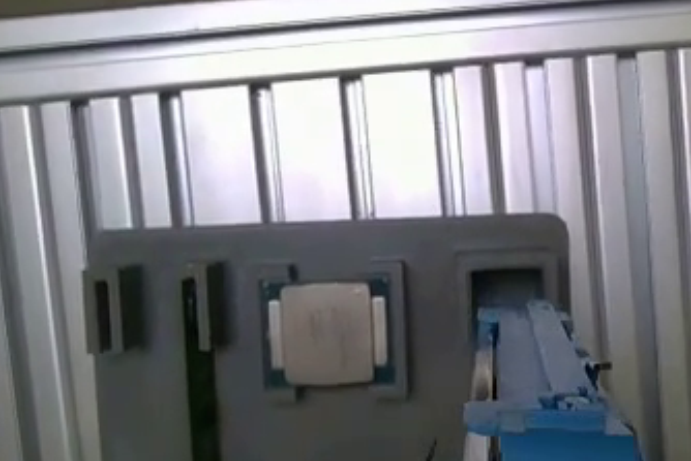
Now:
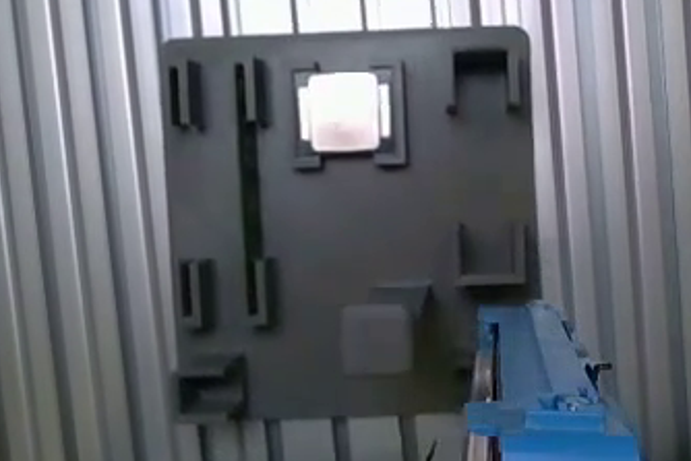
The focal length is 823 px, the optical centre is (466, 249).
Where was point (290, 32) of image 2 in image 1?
[258, 220]
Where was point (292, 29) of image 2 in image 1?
[261, 216]
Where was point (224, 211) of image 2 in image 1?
[172, 459]
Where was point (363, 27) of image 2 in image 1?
[352, 211]
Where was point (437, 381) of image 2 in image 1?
out of view
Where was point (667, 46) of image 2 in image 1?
out of view
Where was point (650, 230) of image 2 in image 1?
out of view
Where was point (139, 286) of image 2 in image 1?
out of view
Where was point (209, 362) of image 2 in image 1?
out of view
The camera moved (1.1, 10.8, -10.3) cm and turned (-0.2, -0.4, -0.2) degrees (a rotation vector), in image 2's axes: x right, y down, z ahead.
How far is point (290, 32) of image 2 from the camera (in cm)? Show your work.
In image 1: (258, 220)
Lens distortion: small
Without the rotation = (258, 220) rotated by (0.2, 0.4, 0.2) degrees = (264, 216)
Disparity in y = 216 − 32 = 184 px
Pixels from centre = 216 − 249 = -33 px
Depth = (focal length × move down − pixels from centre × move ahead) / disparity = (823 × 10.8 − (-33) × (-10.3)) / 184 = (8888.4 − 339.9) / 184 = 8548.5 / 184 = 46.5 cm
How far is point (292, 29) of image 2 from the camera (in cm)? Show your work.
In image 1: (261, 216)
Lens distortion: small
Without the rotation = (261, 216) rotated by (0.2, 0.4, 0.2) degrees = (267, 212)
Disparity in y = 212 − 29 = 183 px
Pixels from centre = 212 − 249 = -37 px
Depth = (focal length × move down − pixels from centre × move ahead) / disparity = (823 × 10.8 − (-37) × (-10.3)) / 183 = (8888.4 − 381.1) / 183 = 8507.3 / 183 = 46.5 cm
